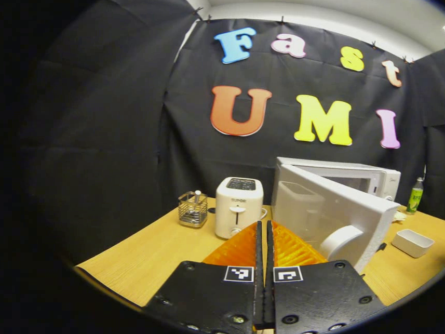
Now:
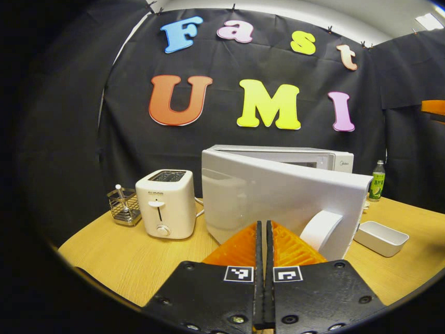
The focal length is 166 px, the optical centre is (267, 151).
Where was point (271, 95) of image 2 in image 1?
[326, 111]
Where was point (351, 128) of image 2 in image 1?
[397, 145]
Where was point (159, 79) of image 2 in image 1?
[219, 89]
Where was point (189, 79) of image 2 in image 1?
[249, 91]
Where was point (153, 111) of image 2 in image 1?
[216, 121]
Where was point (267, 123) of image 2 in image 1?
[322, 139]
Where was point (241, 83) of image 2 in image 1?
[298, 98]
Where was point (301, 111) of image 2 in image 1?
[352, 128]
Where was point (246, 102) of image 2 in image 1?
[303, 116]
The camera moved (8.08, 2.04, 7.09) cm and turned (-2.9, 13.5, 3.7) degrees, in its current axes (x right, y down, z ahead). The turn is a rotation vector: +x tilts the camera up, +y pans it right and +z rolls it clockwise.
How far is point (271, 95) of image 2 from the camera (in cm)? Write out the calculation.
Match in image 1: (326, 111)
Lens distortion: too large to triangulate
Estimated depth: about 81.1 cm
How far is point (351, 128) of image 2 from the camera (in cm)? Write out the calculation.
Match in image 1: (397, 145)
Lens distortion: too large to triangulate
Estimated depth: about 92.1 cm
